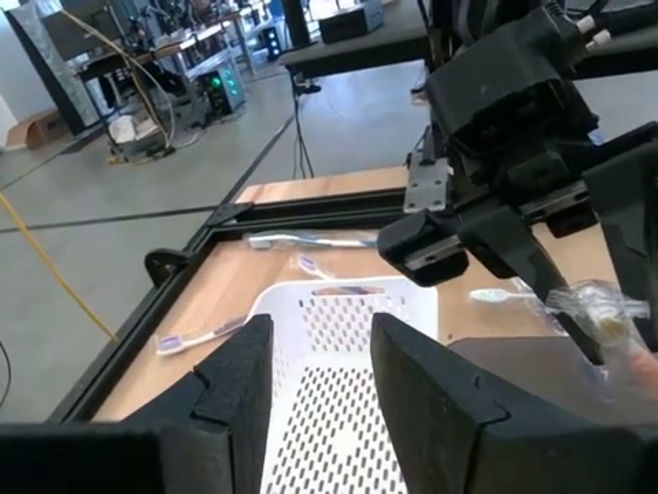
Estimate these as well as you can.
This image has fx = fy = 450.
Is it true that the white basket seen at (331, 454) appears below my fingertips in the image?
yes
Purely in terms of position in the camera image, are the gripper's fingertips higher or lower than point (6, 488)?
higher
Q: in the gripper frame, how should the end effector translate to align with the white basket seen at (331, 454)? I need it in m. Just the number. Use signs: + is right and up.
(+0.029, -0.197)
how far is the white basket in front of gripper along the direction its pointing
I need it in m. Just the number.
0.159
